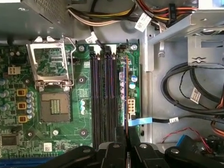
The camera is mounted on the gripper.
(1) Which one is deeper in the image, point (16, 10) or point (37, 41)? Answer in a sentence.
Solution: Point (37, 41) is further.
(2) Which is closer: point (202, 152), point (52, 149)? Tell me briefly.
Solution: Point (202, 152), by the look of it.
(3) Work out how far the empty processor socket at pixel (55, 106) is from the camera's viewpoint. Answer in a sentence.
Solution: Its depth is about 25.6 centimeters.
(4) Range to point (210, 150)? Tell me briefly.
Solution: About 23.3 centimeters from the camera.
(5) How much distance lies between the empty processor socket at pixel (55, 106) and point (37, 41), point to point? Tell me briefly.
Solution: About 9.2 centimeters, straight-line.
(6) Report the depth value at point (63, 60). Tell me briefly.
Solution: Estimated at 23.4 centimeters.
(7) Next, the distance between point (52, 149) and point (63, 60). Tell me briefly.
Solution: 12.9 centimeters
